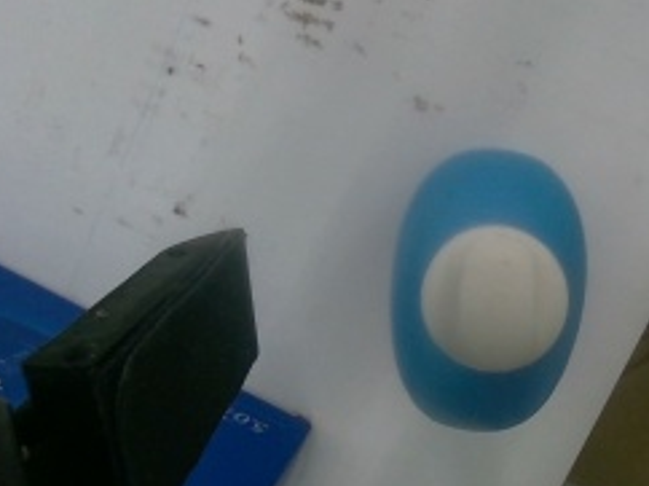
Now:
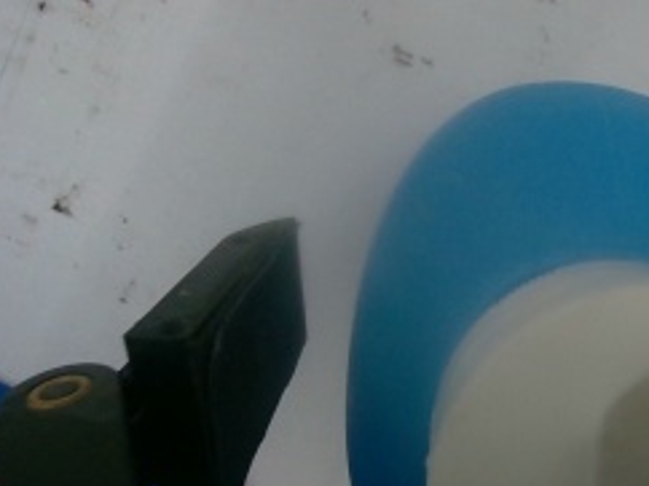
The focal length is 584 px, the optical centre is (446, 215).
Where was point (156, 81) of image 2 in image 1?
[248, 122]
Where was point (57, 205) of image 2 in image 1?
[176, 209]
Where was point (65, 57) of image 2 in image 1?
[185, 106]
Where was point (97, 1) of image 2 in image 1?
[208, 66]
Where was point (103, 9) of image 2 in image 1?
[211, 72]
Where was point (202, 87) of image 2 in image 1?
[279, 126]
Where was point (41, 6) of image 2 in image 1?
[170, 71]
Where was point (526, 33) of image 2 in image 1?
[509, 87]
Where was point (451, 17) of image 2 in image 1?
[455, 76]
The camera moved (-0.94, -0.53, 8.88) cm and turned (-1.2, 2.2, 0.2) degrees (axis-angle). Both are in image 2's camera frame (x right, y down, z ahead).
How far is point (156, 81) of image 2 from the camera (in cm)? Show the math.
Same point in image 1: (248, 122)
Lens distortion: small
Corrected for the turn = (248, 122) rotated by (1.2, -2.2, -0.2) degrees = (222, 109)
Shift in x = 222 - 156 = 66 px
Pixels from centre = 222 - 446 = -224 px
Depth = (focal length * move right - pixels from centre * move ahead) / shift = (584 * (-0.94) - (-224) * 8.88) / 66 = (-548.96 - (-1989.12)) / 66 = 1440.16 / 66 = 21.8 cm
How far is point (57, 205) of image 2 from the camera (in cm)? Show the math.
Same point in image 1: (176, 209)
Lens distortion: small
Corrected for the turn = (176, 209) rotated by (1.2, -2.2, -0.2) degrees = (148, 198)
Shift in x = 148 - 57 = 91 px
Pixels from centre = 148 - 446 = -298 px
Depth = (focal length * move right - pixels from centre * move ahead) / shift = (584 * (-0.94) - (-298) * 8.88) / 91 = (-548.96 - (-2646.24)) / 91 = 2097.28 / 91 = 23.0 cm
